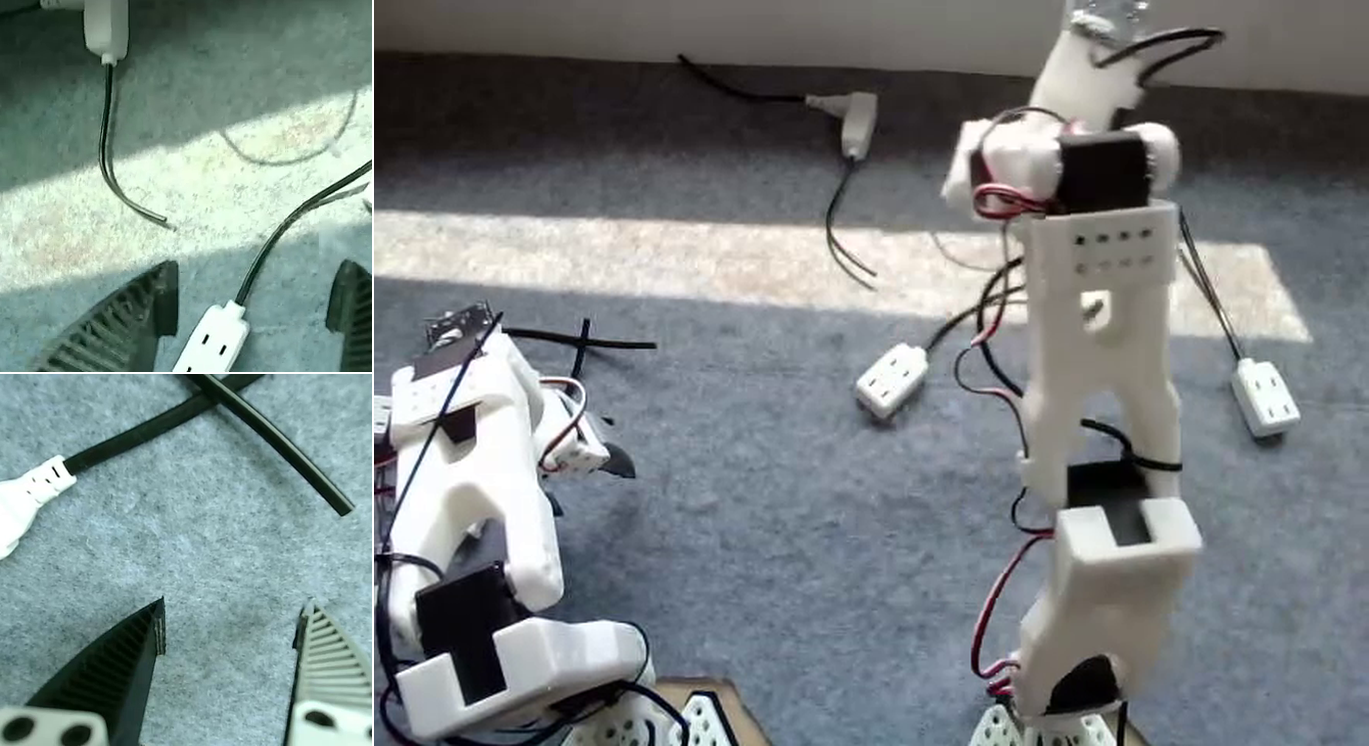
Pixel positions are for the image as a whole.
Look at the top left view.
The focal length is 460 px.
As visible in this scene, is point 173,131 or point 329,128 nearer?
point 329,128

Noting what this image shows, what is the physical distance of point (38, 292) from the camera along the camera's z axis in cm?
33.4

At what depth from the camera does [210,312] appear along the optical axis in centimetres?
27.6

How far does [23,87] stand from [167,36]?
0.117 m

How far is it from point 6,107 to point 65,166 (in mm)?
70

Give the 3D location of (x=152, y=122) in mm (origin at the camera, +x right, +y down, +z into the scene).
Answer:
(-23, -44, 323)

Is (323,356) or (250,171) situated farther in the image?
(250,171)

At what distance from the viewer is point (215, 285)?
11.64 inches

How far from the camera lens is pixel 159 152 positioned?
0.319 meters

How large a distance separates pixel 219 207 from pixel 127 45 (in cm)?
13.4

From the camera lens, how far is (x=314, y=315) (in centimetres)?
27.5

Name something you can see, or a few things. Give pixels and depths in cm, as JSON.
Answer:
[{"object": "thin black lead", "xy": [103, 152], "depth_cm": 32.9}, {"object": "white outlet socket", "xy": [209, 352], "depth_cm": 27.2}]

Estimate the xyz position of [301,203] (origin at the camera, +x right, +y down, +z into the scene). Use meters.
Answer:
(0.072, 0.011, 0.286)

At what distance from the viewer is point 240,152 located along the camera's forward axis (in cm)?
30.1

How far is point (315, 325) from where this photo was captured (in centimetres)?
27.5

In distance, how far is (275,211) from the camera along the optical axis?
290 millimetres

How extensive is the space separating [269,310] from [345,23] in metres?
0.187
